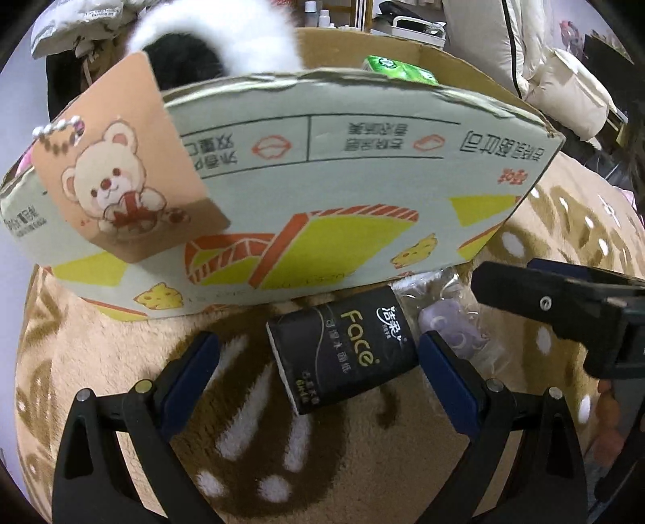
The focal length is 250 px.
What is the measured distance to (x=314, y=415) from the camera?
4.27 inches

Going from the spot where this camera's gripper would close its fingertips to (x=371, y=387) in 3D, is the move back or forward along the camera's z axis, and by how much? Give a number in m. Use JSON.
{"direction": "back", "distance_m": 0.031}

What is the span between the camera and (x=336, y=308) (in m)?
0.113

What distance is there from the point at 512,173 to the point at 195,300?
0.516 feet

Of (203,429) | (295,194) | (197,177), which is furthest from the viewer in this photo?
(203,429)

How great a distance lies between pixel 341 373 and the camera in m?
0.099

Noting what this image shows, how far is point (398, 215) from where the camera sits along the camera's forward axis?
0.086 metres

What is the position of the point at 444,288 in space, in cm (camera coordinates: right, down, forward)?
(7.7, 1.6, 13.9)

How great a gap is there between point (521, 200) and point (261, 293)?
0.148 m

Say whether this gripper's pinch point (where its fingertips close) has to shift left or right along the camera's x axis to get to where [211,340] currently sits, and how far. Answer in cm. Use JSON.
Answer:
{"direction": "left", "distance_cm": 4.7}

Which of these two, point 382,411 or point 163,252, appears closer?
point 163,252

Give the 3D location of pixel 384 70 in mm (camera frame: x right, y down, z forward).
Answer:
(39, -115, 111)

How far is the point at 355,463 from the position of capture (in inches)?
3.73

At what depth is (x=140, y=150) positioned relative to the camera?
0.117 feet

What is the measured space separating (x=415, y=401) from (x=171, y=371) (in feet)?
0.382

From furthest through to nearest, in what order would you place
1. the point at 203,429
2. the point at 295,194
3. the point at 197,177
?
the point at 203,429 > the point at 295,194 > the point at 197,177

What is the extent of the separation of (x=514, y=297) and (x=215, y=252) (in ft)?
0.371

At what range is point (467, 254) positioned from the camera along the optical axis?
13.9 centimetres

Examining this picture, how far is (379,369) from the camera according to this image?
0.101m

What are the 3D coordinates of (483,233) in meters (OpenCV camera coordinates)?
(0.095, -0.017, 0.120)

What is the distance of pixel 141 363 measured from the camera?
110mm

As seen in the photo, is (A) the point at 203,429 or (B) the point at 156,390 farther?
(A) the point at 203,429

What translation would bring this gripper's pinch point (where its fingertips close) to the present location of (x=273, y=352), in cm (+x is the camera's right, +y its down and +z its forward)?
(-2.1, 0.7, -2.0)

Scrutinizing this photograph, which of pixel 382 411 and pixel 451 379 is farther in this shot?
pixel 382 411

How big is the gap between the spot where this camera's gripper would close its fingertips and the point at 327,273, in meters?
0.034

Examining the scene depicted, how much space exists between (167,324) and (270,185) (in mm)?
112

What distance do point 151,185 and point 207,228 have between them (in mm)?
23
